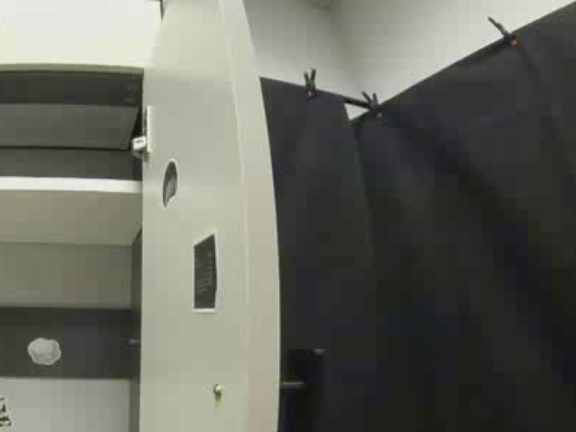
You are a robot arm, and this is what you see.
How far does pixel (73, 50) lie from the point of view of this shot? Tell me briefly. The scene depth at pixel (73, 50) is 48.0 centimetres.
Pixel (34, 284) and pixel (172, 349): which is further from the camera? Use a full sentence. Of pixel (34, 284) and pixel (172, 349), the one farther from the camera is pixel (34, 284).
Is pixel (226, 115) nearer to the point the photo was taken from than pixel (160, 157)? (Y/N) Y
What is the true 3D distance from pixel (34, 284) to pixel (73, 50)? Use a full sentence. The real-world distance between pixel (34, 284) and pixel (73, 50) is approximately 40.5 centimetres.
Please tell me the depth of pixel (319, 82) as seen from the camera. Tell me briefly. Pixel (319, 82) appears at a camera distance of 137.4 centimetres.
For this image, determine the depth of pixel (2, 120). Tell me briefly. In camera coordinates, pixel (2, 120) has a depth of 56.4 centimetres.
